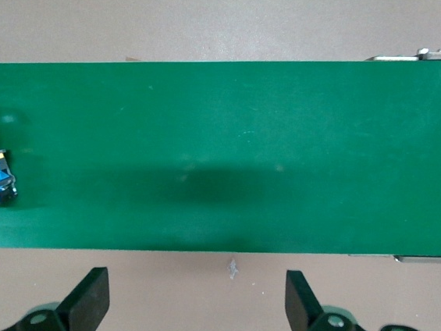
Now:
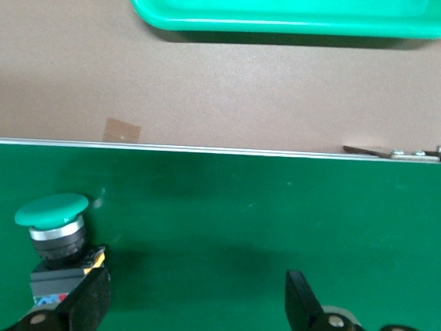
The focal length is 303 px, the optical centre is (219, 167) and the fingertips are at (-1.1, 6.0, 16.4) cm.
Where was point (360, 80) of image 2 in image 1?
[350, 9]
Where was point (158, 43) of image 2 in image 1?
out of view
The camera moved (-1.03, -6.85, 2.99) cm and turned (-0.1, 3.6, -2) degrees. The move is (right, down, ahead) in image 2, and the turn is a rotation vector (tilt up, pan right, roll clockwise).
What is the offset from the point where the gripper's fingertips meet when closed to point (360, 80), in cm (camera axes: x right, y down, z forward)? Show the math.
Match in image 1: (350, 9)
Lens distortion: small
Corrected for the turn = (350, 9) rotated by (0.1, -3.6, 2) degrees = (333, 17)
Disparity in y = 17 − 80 = -63 px
Pixels from centre = 17 − 167 = -150 px
Depth = (focal length × move down − pixels from centre × move ahead) / disparity = (303 × (-6.85) − (-150) × 2.99) / (-63) = (-2075.55 − (-448.5)) / (-63) = -1627.05 / (-63) = 25.8 cm
Right of the camera = (x − centre x) × depth / focal length = (360 − 219) × 25.8 / 303 = 12.0 cm
Down from the camera = (y − centre y) × depth / focal length = (80 − 167) × 25.8 / 303 = -7.4 cm
From the fingertips = (right, down, depth) − fingertips = (12.0, -7.4, 25.8) − (-1.1, 6.0, 16.4) = (13.1, -13.4, 9.4) cm
Between the fingers? no
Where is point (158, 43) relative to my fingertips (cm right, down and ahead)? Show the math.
Match in image 1: out of view, so can't triangulate
Estimated depth ≈ 24.3 cm
Right of the camera = (x − centre x) × depth / focal length = (158 − 219) × 24.3 / 303 = -4.9 cm
Down from the camera = (y − centre y) × depth / focal length = (43 − 167) × 24.3 / 303 = -9.9 cm
From the fingertips = (right, down, depth) − fingertips = (-4.9, -9.9, 24.3) − (-1.1, 6.0, 16.4) = (-3.8, -15.9, 7.9) cm
Between the fingers? no
